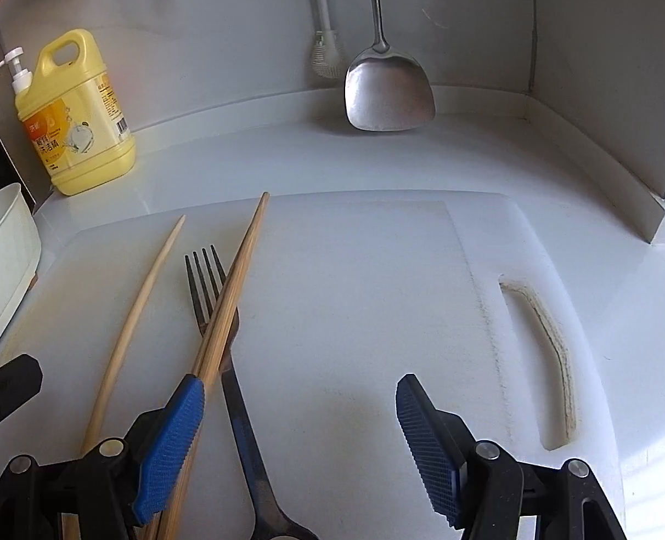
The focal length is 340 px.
What is the distance between the camera and the dark fork at column 243, row 422? In cm, please. Digits only.
Answer:
12.5
Which object, the yellow dish-soap bottle at column 73, row 120 or the white cutting board at column 353, row 284, has more distance to the camera?
Answer:
yellow dish-soap bottle
What distance separates the spot at pixel column 118, row 56 from the camera? In cm, please. Digits only.
Answer:
31.4
Estimate depth: the spot at pixel column 139, row 185. In cm, please. Digits only.
Answer:
33.1
How far into the scene is the metal spatula at column 385, row 87, counting from the camera? In cm, please. Digits only.
Answer:
31.0
Is the spot at pixel column 282, row 413 less than 5.4cm from the camera?
Answer:
nope
Which is the more faraway one, the spot at pixel column 409, row 103 or the spot at pixel column 407, row 327?
Answer:
spot at pixel column 409, row 103
